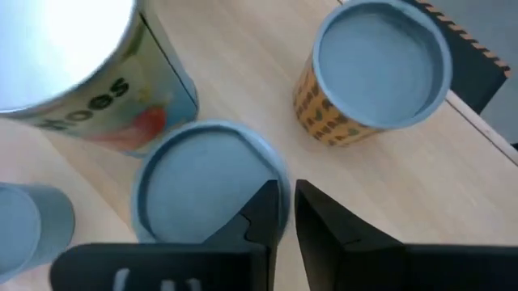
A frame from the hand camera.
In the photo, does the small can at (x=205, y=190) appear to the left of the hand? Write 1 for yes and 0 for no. 1
